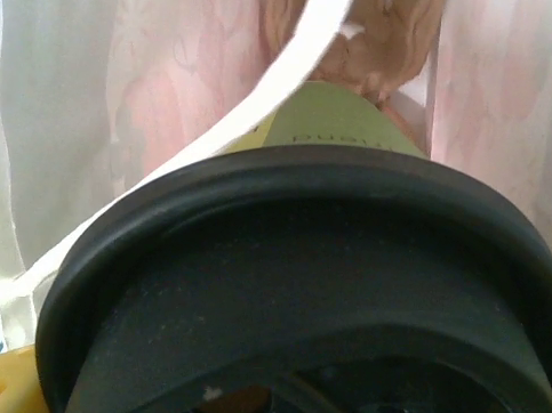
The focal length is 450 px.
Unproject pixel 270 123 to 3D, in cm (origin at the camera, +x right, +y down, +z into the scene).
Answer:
(-0.1, -1.7, 9.4)

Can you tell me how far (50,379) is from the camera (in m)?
0.076

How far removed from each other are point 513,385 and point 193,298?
1.65 inches

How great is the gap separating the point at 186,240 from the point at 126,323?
1.4cm

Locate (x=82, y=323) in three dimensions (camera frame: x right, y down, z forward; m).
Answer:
(-0.030, 0.018, 0.074)

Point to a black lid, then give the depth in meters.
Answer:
[309,250], 0.059 meters

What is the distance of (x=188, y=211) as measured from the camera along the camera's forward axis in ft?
0.206

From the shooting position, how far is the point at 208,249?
6.4cm

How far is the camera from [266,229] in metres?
0.063

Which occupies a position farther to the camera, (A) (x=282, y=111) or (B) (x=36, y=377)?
(A) (x=282, y=111)

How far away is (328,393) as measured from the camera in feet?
0.234

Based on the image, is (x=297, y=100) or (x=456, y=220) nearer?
(x=456, y=220)

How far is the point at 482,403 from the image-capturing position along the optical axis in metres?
0.071

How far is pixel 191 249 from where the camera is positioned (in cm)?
6.5

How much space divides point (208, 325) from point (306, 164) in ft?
0.077

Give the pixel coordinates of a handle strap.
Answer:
(287, 56)

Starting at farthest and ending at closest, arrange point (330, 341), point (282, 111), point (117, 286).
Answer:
point (282, 111)
point (117, 286)
point (330, 341)

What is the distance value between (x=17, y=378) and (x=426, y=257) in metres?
0.066

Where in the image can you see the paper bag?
(56, 78)

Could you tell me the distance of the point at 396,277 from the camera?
2.21 inches
